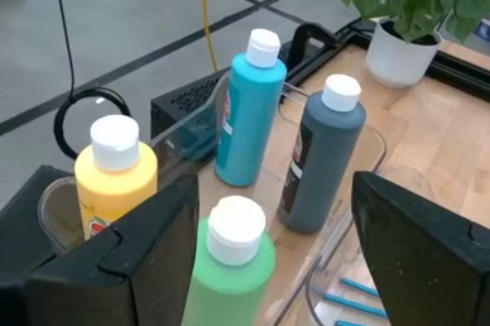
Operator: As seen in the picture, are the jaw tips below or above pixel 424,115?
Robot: below
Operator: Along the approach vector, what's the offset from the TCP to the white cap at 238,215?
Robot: 0.074 m
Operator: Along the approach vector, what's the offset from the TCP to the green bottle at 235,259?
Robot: 0.068 m
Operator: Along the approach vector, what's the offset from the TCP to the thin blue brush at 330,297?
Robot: 0.183 m
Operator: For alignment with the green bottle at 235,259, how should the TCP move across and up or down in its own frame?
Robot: left: 0.010 m / down: 0.081 m
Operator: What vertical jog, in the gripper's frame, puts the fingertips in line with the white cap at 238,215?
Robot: down: 0.060 m
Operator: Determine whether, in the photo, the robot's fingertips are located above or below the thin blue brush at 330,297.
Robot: above
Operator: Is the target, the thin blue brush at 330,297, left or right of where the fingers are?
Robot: right
